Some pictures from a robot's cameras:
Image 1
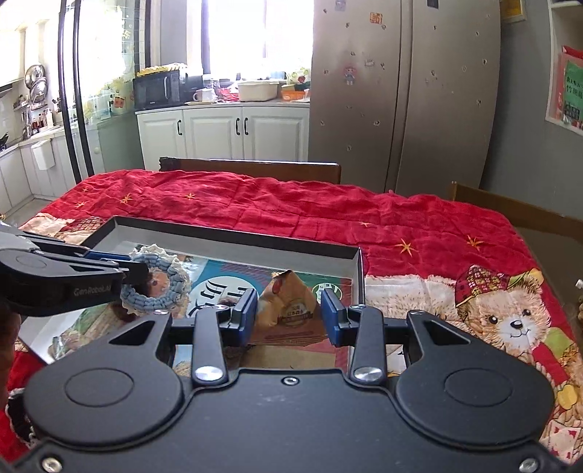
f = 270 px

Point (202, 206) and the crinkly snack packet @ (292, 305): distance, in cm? 32.4cm
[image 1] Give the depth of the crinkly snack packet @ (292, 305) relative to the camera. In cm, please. 12.9cm
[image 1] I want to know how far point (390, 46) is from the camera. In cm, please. 92.3cm
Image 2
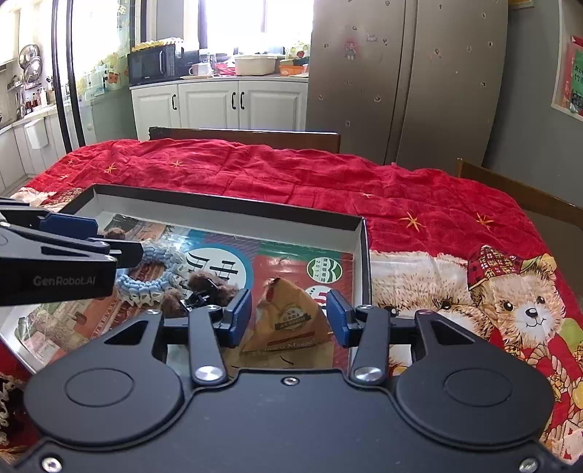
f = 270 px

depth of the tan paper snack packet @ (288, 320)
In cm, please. 15.1cm
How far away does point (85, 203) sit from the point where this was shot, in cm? 26.1cm
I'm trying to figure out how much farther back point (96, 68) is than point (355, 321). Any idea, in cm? 120.7cm
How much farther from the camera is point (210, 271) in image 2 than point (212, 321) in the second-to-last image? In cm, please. 13.5cm
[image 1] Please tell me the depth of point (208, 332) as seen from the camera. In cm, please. 7.6cm
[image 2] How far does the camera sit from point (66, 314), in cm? 16.3cm
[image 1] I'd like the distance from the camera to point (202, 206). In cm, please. 41.2cm
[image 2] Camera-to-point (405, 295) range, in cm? 21.0cm
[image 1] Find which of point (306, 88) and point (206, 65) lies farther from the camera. Point (206, 65)
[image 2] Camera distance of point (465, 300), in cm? 20.3cm
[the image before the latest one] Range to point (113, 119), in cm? 162.5cm
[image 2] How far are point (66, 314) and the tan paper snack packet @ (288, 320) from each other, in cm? 19.0cm
